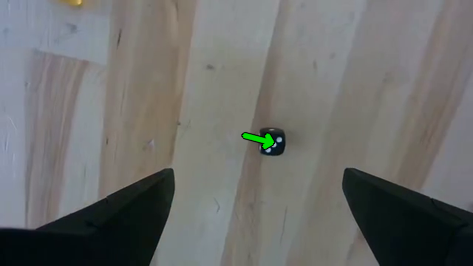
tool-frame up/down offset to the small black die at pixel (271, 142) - up by 0.005 m
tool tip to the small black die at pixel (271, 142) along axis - 0.029 m
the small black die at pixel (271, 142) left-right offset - right by 0.008 m
